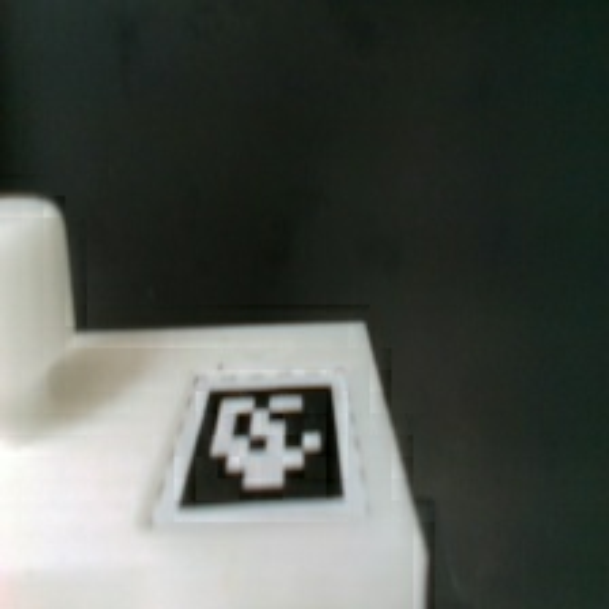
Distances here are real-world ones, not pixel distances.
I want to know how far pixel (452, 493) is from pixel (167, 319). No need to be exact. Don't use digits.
Ten centimetres.
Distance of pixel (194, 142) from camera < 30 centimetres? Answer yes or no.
Yes.
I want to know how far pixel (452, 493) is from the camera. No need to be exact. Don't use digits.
Fifteen centimetres.
